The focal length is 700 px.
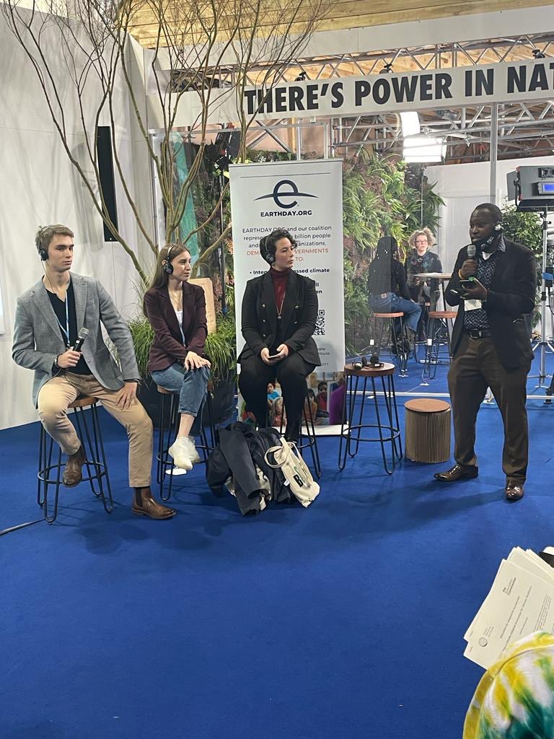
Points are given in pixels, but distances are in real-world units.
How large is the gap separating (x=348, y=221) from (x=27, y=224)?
2.58 metres

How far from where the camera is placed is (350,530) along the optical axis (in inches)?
134

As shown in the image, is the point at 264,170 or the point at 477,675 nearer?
the point at 477,675

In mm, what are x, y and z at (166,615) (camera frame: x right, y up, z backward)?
(-417, -933, -2656)

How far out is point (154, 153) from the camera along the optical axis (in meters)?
6.40

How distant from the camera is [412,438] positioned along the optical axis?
4.39 metres

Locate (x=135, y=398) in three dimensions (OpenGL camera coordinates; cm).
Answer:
(-73, -15, -364)

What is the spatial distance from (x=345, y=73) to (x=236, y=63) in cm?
238

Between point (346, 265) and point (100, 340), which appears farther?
point (346, 265)

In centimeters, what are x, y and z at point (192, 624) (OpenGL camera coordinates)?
(-31, -94, -259)

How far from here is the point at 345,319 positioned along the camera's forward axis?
575cm

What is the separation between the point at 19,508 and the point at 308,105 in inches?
154

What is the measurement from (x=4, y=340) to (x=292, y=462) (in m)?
2.93

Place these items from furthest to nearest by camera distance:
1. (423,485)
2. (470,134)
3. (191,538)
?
(470,134), (423,485), (191,538)

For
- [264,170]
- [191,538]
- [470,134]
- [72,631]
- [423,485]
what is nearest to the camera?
[72,631]

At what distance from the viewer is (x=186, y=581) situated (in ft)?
9.60

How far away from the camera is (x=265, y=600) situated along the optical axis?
275cm

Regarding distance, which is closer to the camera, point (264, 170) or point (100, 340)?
point (100, 340)

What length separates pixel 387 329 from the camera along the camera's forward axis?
5691 mm

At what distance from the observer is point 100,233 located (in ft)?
20.5

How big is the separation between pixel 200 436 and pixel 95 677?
2.71 metres

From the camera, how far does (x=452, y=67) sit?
17.8 ft

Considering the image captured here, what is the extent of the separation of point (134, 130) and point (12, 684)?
5.41m
